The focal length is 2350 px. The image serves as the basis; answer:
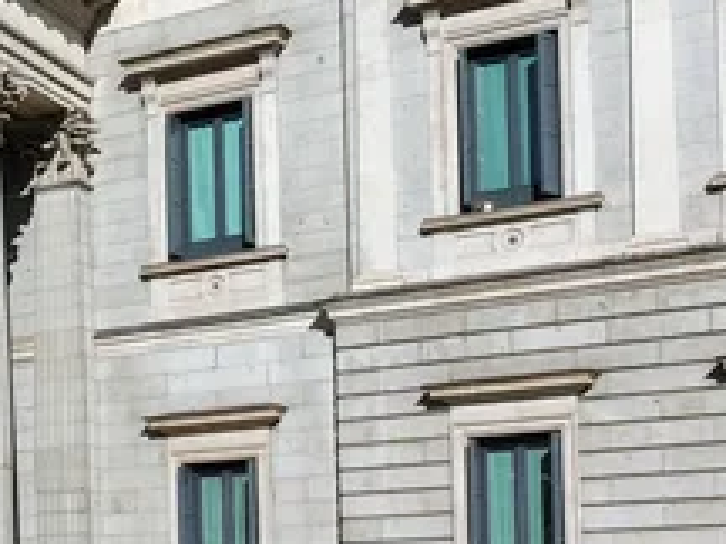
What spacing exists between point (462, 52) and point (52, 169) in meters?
7.27

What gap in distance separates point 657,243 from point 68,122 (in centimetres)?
1006

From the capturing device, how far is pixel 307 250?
3503cm

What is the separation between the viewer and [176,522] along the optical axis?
118ft

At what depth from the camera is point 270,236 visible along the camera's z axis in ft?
116

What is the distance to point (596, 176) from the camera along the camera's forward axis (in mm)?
32510

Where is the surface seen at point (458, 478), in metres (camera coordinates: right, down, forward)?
(1.30, 2.85, 33.09)

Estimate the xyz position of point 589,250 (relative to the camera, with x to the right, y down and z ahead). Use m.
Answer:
(3.06, -0.31, 32.48)

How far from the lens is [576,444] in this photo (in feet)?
105

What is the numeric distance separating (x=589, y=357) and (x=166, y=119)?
8.26 metres

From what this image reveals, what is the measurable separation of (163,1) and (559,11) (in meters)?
7.06

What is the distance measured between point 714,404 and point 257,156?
27.0 feet

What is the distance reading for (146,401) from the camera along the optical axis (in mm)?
36349

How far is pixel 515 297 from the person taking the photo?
32712mm

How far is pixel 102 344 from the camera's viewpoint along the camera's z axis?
36.8 meters

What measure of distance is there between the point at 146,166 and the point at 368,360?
5165 millimetres

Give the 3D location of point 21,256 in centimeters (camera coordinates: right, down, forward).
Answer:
(-547, -23, 3762)

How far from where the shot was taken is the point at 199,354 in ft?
118
